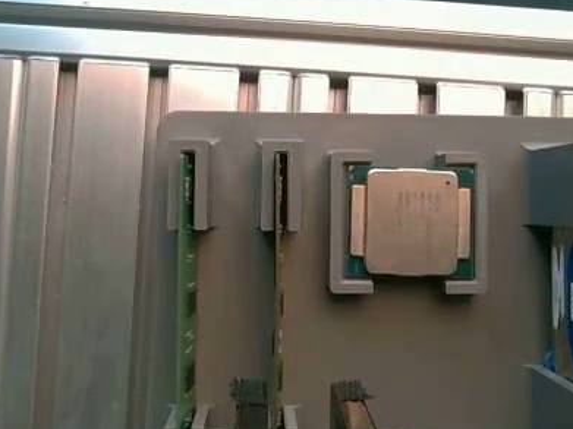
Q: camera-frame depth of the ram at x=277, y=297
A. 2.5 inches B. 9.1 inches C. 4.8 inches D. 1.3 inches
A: B. 9.1 inches
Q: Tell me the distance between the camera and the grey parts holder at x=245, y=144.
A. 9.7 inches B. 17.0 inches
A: A. 9.7 inches
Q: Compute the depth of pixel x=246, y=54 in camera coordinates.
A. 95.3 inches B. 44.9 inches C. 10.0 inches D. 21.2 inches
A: C. 10.0 inches
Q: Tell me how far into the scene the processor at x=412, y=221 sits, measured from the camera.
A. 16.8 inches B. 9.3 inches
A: B. 9.3 inches
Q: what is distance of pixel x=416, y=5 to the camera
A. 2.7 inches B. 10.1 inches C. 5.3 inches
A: B. 10.1 inches
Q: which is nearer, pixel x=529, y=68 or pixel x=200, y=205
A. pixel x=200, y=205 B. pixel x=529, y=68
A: A. pixel x=200, y=205
